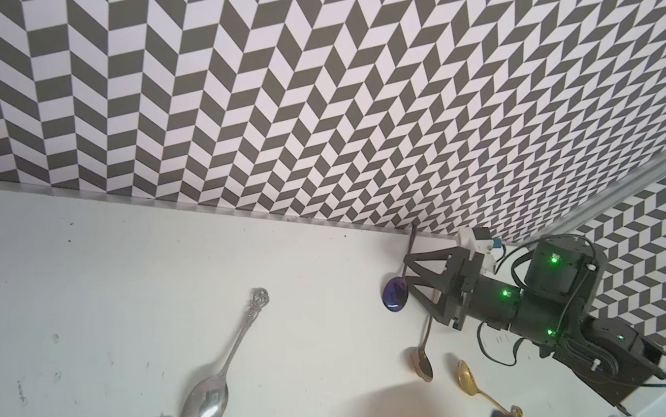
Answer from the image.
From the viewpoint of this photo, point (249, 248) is 43.1 cm away.
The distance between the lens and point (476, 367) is 52.9 cm.
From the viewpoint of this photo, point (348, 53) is 33.6 cm away.
